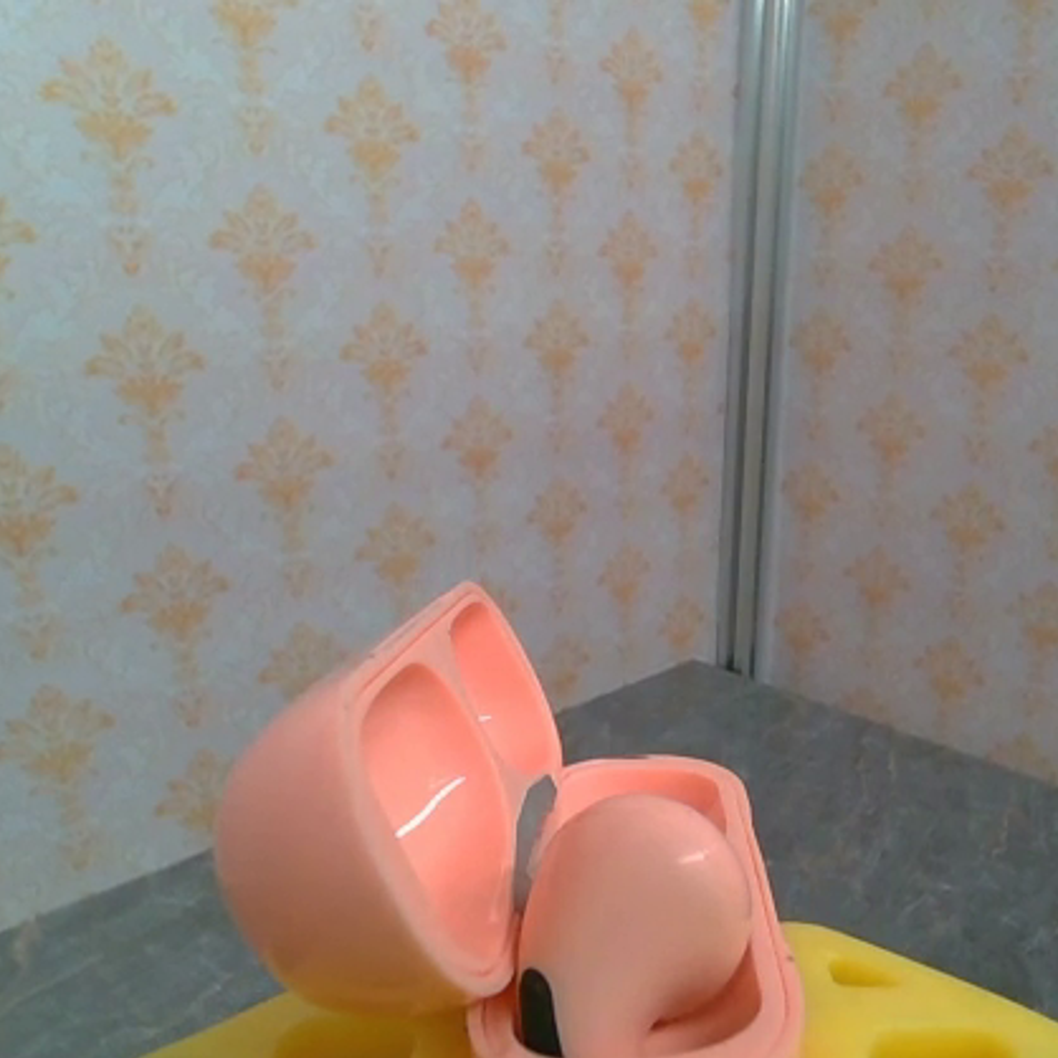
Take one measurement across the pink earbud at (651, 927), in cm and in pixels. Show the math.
Physical size ≈ 1.4 cm
Endpoints: (522, 927), (750, 927)
Apparent size = 750 − 522 = 228 px
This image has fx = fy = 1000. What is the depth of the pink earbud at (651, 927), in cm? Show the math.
Distance from the camera = focal length × physical size / apparent size = 1000 × 1.4 / 228 = 6.1 cm
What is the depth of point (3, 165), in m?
0.447
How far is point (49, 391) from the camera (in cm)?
48.2
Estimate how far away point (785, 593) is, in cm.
89.0
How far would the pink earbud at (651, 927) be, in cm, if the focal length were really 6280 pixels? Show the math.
Distance from the camera = focal length × physical size / apparent size = 6280 × 1.4 / 228 = 38.6 cm
